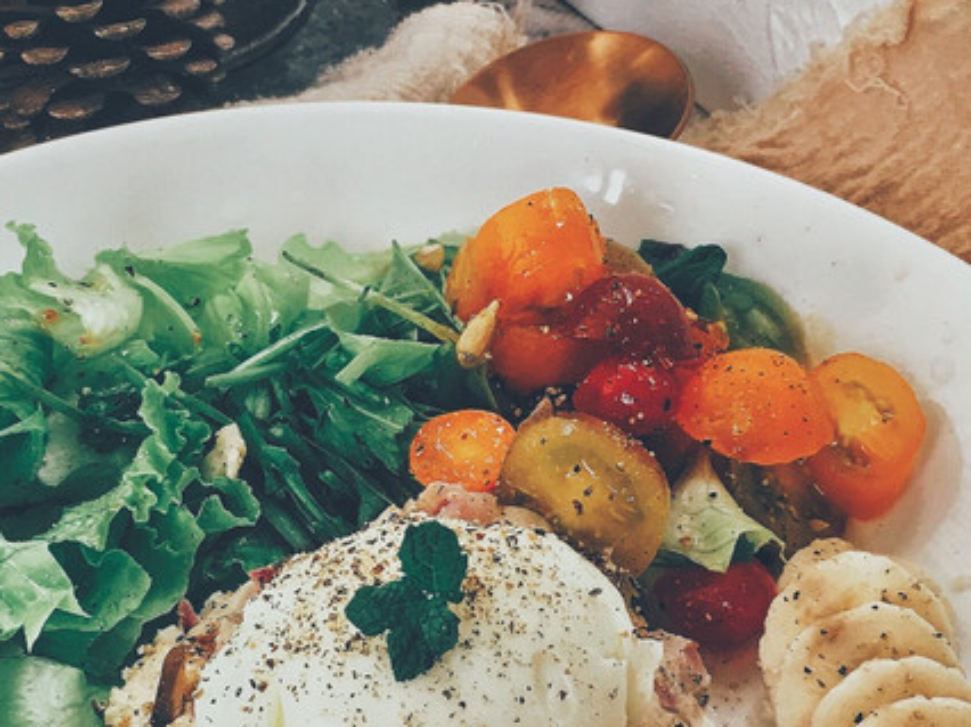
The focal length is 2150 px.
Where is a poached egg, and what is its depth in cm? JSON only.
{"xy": [445, 716], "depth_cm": 32.8}
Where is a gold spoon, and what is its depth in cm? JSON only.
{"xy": [589, 80], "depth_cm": 46.9}
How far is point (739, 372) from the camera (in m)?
0.382
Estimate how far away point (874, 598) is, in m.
0.359
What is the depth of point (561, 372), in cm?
39.5
